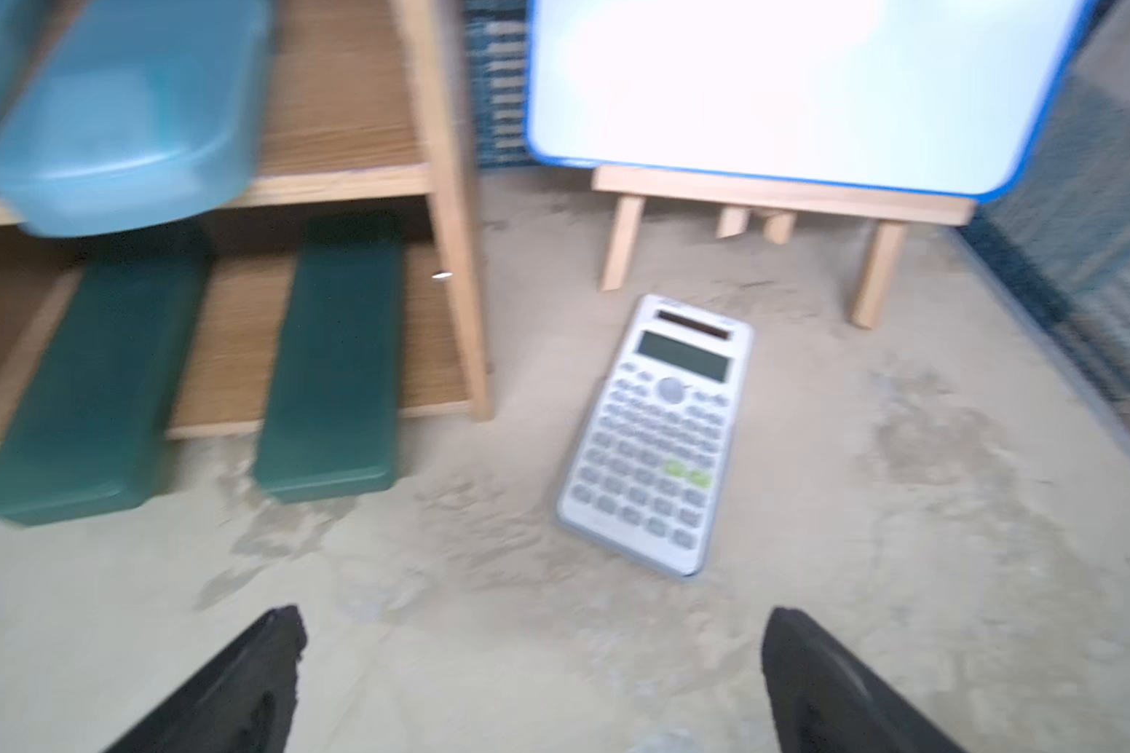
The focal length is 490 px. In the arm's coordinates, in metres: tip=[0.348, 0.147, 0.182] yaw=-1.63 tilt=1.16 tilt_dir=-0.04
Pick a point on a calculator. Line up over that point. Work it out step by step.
Calculator: pixel (659, 436)
Spot straight below the gripper: (547, 735)
Error right in the image ≈ 0.068 m
Error up in the image ≈ 0.136 m
Image right, in the arm's axes = (cos(yaw), sin(yaw)) = (cos(-1.63), sin(-1.63)) = (-0.059, -0.998)
Image up, in the arm's axes = (-sin(yaw), cos(yaw)) = (0.998, -0.059)
Move = error right × image right + error up × image up = 0.068 × (-0.059, -0.998) + 0.136 × (0.998, -0.059) = (0.132, -0.076) m
New position = tip + move = (0.348, 0.147) + (0.132, -0.076) = (0.480, 0.071) m
Distance to move = √(0.132² + (-0.076)²) = 0.152 m
Lined up already (within 0.02 m)? 0.152 ≥ 0.02, so no
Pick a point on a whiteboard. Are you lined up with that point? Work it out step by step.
Whiteboard: pixel (786, 50)
Spot straight below the gripper: (547, 735)
Error right in the image ≈ 0.145 m
Error up in the image ≈ 0.295 m
Image right, in the arm's axes = (cos(yaw), sin(yaw)) = (cos(-1.63), sin(-1.63)) = (-0.059, -0.998)
Image up, in the arm's axes = (-sin(yaw), cos(yaw)) = (0.998, -0.059)
Move = error right × image right + error up × image up = 0.145 × (-0.059, -0.998) + 0.295 × (0.998, -0.059) = (0.286, -0.162) m
New position = tip + move = (0.348, 0.147) + (0.286, -0.162) = (0.634, -0.015) m
Distance to move = √(0.286² + (-0.162)²) = 0.329 m
Lined up (within 0.02 m)? 0.329 ≥ 0.02, so no
